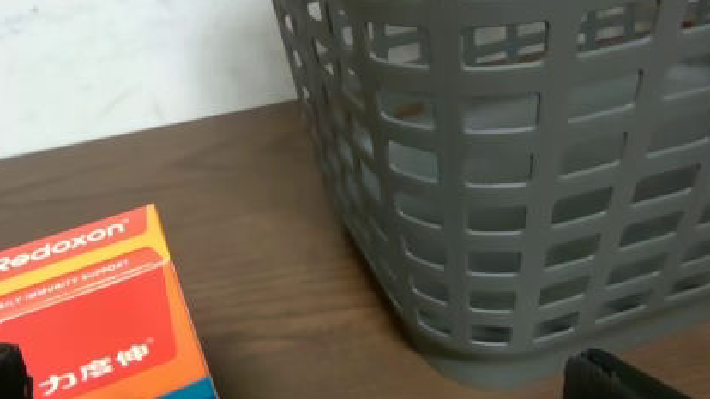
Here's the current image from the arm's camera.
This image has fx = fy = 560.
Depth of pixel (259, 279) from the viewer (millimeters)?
Roughly 377 millimeters from the viewpoint.
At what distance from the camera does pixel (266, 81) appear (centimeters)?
Around 61.3 centimeters.
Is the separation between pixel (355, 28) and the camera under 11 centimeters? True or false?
False.
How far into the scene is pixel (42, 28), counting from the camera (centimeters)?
52.1 centimeters or so.
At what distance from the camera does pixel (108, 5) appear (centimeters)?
Around 52.8 centimeters.
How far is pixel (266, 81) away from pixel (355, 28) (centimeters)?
Roughly 44.2 centimeters in a straight line.
